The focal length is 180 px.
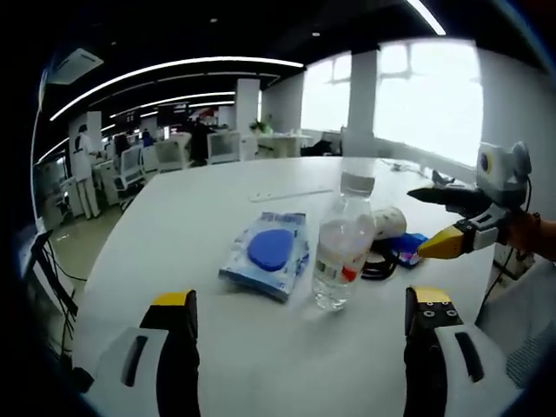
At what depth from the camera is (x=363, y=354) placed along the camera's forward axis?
159 mm

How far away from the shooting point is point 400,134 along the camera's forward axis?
2.229m

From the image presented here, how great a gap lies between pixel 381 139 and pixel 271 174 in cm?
248.1

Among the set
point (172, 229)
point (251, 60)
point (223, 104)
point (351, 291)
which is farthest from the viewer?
point (223, 104)

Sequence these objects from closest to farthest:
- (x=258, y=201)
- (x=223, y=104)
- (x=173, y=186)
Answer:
(x=258, y=201)
(x=173, y=186)
(x=223, y=104)

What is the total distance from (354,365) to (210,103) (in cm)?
673.8

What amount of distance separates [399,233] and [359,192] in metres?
0.229

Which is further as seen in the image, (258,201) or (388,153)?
(388,153)

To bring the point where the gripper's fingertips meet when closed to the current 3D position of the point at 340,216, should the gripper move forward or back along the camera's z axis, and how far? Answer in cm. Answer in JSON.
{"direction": "forward", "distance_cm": 4.5}

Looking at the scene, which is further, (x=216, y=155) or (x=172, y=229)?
(x=216, y=155)

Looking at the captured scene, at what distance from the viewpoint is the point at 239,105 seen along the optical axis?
191.19 inches

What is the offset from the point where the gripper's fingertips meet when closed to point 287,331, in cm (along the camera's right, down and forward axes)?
(-0.8, 9.3, 6.7)

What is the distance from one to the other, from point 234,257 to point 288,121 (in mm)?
5418

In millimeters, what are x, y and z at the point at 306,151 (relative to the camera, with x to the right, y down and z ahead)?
(164, -947, 2745)

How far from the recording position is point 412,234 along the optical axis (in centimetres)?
31.9

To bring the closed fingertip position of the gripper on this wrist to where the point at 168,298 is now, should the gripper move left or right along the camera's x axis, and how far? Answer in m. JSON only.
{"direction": "left", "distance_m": 0.069}

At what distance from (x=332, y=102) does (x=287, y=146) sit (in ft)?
4.504

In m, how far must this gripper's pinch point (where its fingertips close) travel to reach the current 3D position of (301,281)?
0.154

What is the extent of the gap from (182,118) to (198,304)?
342.8 cm

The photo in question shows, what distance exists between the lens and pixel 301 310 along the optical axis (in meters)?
0.221

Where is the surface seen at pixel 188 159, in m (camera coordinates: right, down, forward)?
(-1.423, -0.708, 2.072)

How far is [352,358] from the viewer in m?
0.155

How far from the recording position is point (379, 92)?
230.9 centimetres

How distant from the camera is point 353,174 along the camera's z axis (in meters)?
0.153

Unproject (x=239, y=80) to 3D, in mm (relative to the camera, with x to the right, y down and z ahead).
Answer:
(-1757, -4134, 4474)

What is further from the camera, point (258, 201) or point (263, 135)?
point (263, 135)

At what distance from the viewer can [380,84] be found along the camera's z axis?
7.327ft
